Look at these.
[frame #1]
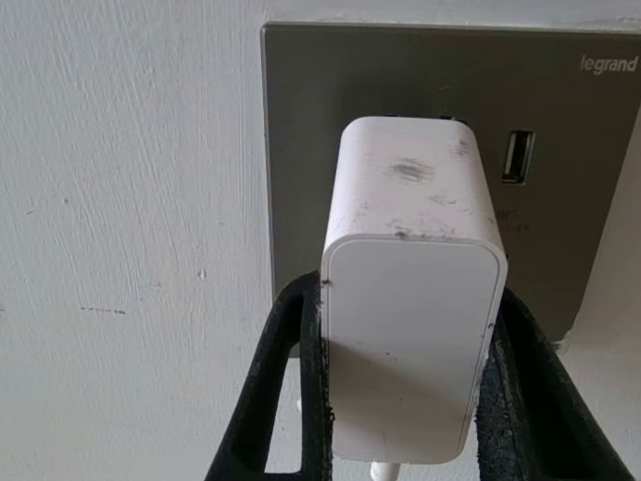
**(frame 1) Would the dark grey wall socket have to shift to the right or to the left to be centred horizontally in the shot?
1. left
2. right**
1

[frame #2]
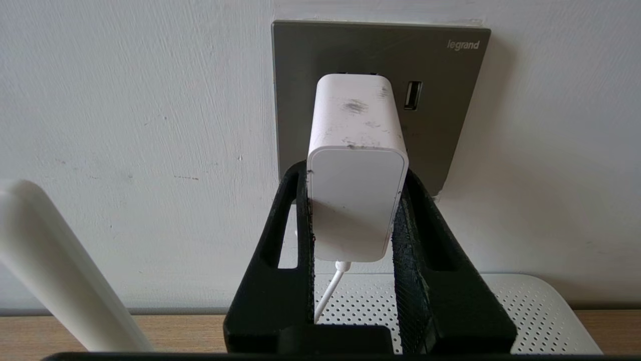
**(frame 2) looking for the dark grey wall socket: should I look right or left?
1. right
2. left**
1

